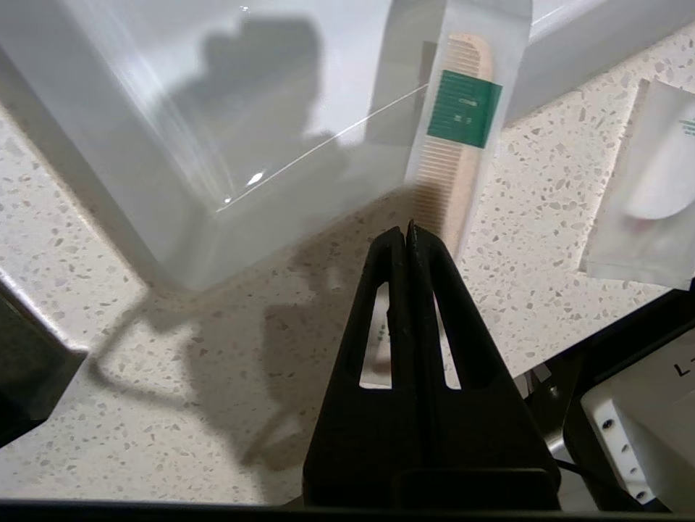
**Question:** Can you tell how much farther the camera is from point (264, 53) than from point (318, 286)?
1. 0.090 metres 2. 0.146 metres 3. 0.055 metres 4. 0.237 metres
**Answer:** 1

**Question:** Can you estimate how far point (286, 446) is from point (81, 478)?
1. 0.105 metres 2. 0.187 metres
**Answer:** 1

**Question:** For my depth test, please say which of point (167, 96) and point (286, 446) is the farther object.
1. point (286, 446) 2. point (167, 96)
**Answer:** 2

**Question:** Tell me the distance from the camera to point (81, 478).
1. 0.119 metres 2. 0.246 metres
**Answer:** 2

**Question:** does point (50, 57) exceed 0.11 metres in distance from the camera
1. No 2. Yes
**Answer:** 2

**Question:** Guess how far point (112, 196) is from the lens.
1. 0.226 metres 2. 0.337 metres
**Answer:** 1

